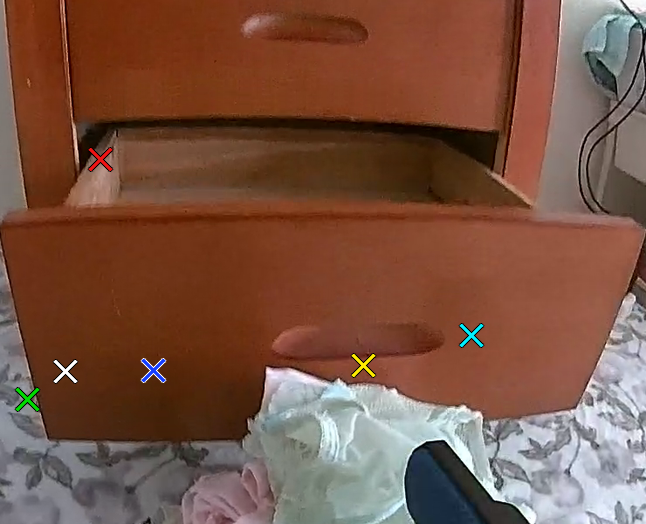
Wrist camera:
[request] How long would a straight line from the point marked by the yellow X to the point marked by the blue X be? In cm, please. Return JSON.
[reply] {"estimate_cm": 12.4}
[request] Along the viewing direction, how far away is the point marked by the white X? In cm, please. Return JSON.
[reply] {"estimate_cm": 27.5}
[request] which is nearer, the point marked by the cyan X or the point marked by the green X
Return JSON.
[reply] {"estimate": "point marked by the cyan X"}
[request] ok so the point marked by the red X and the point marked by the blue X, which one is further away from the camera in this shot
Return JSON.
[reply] {"estimate": "point marked by the red X"}
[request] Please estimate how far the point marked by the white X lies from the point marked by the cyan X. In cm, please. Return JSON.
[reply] {"estimate_cm": 24.5}
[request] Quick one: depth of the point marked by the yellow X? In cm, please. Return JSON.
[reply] {"estimate_cm": 32.0}
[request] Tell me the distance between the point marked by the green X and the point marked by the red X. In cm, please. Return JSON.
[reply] {"estimate_cm": 26.7}
